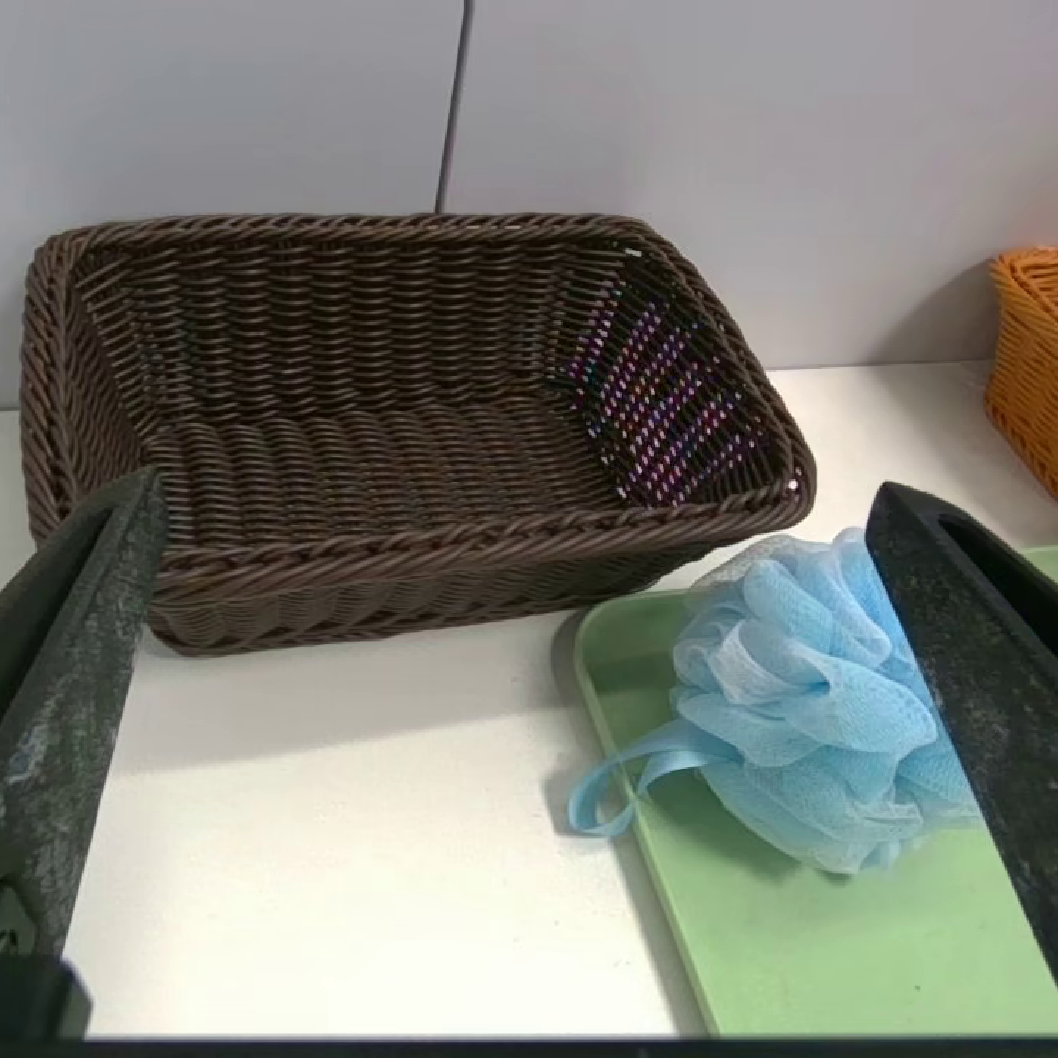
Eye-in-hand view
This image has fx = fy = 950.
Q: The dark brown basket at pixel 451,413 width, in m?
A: 0.19 metres
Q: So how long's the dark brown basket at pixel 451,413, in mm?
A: 293 millimetres
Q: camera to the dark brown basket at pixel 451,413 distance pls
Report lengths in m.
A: 0.50 metres
